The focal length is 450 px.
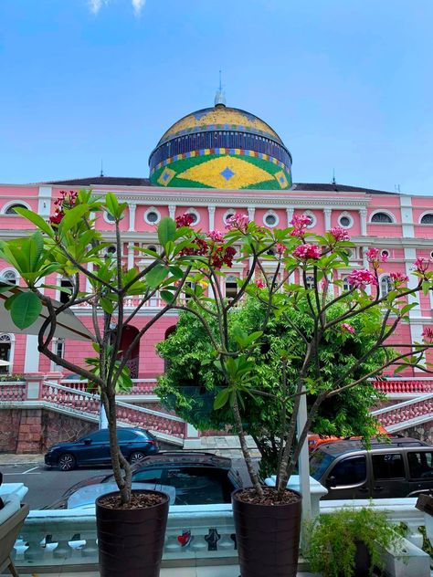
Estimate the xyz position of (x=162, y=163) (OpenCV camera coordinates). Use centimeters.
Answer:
(-383, -878, 3141)

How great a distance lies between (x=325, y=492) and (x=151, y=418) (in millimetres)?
11771

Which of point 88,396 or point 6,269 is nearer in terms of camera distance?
point 88,396

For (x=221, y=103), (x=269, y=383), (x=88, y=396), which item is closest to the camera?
(x=269, y=383)

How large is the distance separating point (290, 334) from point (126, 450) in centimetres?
661

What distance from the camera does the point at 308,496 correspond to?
407cm

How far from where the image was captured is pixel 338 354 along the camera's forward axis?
8547mm

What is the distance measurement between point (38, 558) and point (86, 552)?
0.41 metres

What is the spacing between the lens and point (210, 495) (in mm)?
5250

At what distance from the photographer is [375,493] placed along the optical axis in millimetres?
7098

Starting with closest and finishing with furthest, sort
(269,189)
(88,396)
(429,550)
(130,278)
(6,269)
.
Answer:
(130,278) → (429,550) → (88,396) → (6,269) → (269,189)

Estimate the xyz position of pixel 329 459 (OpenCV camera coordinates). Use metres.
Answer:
(1.82, 2.77, 7.21)

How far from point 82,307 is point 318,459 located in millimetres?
17197

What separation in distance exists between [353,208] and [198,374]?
22.0 meters

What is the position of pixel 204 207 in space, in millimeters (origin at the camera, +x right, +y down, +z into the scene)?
(-753, -4939, 27234)

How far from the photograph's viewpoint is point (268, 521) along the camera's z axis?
3236mm

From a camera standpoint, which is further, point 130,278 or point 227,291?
point 227,291

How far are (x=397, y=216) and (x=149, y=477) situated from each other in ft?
88.9

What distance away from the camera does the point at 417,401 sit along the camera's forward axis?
52.1 ft

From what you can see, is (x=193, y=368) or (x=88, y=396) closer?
(x=193, y=368)

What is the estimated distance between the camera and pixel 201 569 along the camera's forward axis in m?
3.87

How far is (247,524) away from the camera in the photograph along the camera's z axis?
3.30m

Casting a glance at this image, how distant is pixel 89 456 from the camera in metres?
13.0
